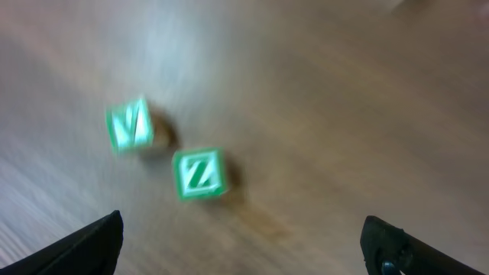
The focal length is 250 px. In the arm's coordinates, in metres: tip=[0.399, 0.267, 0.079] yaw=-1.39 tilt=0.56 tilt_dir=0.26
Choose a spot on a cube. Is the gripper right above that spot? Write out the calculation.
Cube: at (199, 171)
Going straight down, the gripper lands at: (248, 200)
Offset right in the image ~ -0.030 m
Offset up in the image ~ 0.022 m
Image right, in the arm's axes = (cos(yaw), sin(yaw)) = (cos(-1.39), sin(-1.39)) = (0.180, -0.984)
Image up, in the arm's axes = (-sin(yaw), cos(yaw)) = (0.984, 0.180)
Move = offset right * image right + offset up * image up = -0.030 * (0.180, -0.984) + 0.022 * (0.984, 0.180) = (0.016, 0.033) m
Target = tip + move = (0.399, 0.267) + (0.016, 0.033) = (0.415, 0.300) m
Length of the move = sqrt(0.016**2 + 0.033**2) = 0.037 m
Lined up (within 0.02 m)? 0.037 >= 0.02, so no
